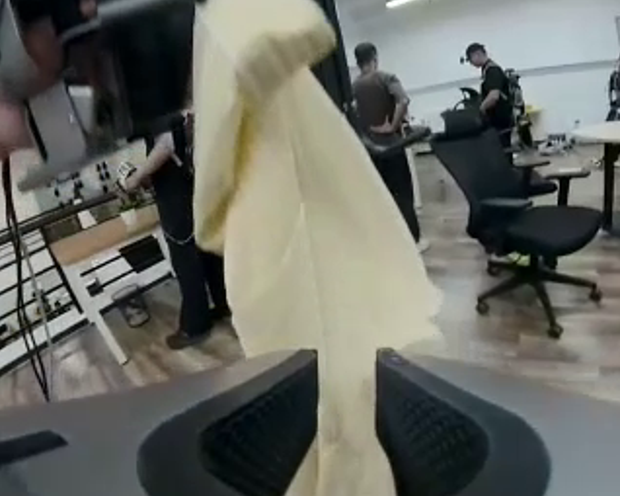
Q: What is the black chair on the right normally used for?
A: It is normally used for sitting on, such as at a desk.
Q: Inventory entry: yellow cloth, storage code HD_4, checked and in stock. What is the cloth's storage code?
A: The cloth's storage code is HD_4.
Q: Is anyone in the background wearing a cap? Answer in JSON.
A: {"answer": "yes"}
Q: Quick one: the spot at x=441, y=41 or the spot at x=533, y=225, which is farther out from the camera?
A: the spot at x=441, y=41
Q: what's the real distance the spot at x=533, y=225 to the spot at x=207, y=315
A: 190 centimeters
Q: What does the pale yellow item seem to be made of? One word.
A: Fabric
